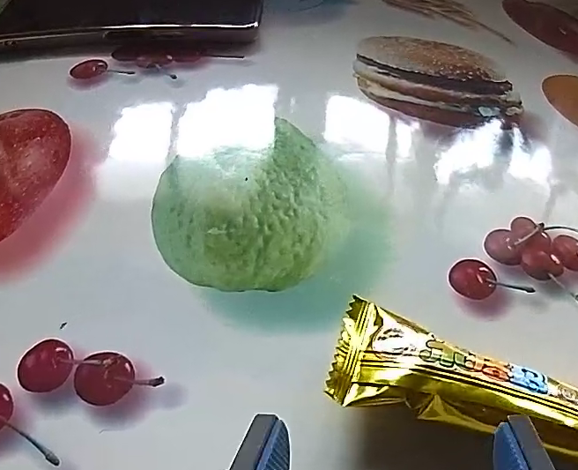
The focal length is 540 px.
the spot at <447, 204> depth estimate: 8.4 inches
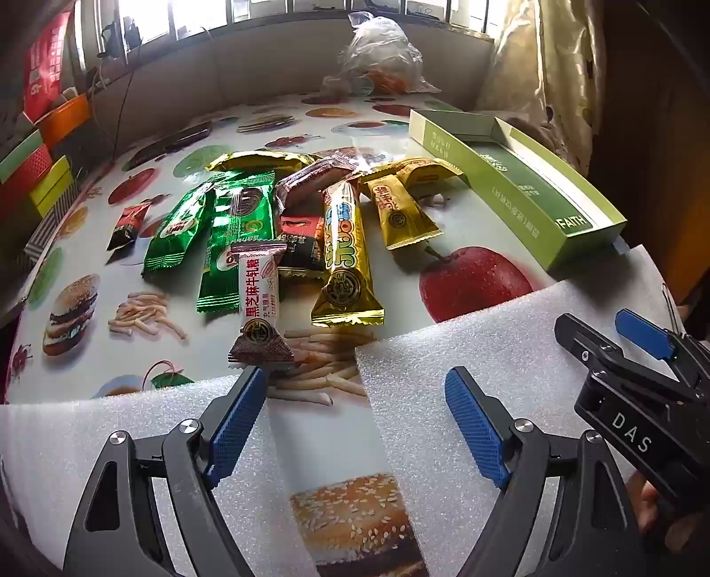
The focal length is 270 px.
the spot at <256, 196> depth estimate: 7.5 inches
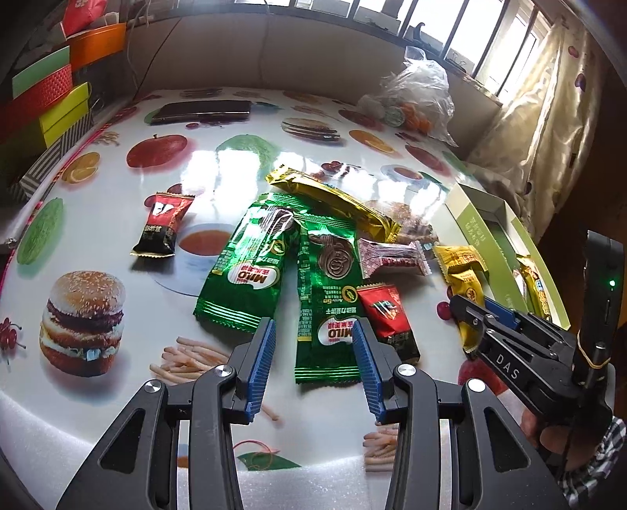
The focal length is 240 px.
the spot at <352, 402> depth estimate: 5.2 inches
